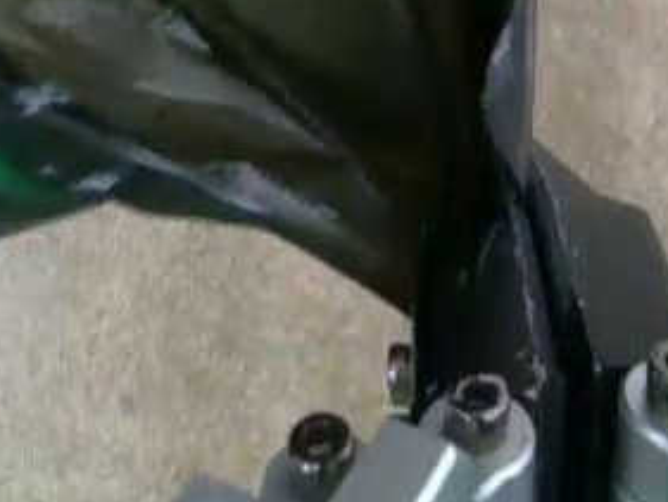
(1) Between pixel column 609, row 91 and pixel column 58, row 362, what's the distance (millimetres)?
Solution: 293
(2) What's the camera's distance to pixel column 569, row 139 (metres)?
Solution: 0.386
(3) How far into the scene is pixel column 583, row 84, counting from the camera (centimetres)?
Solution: 39.3
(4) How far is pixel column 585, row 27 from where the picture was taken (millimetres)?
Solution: 403
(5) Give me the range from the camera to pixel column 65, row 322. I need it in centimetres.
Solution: 39.7
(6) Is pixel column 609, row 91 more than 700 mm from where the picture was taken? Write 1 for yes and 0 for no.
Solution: 0
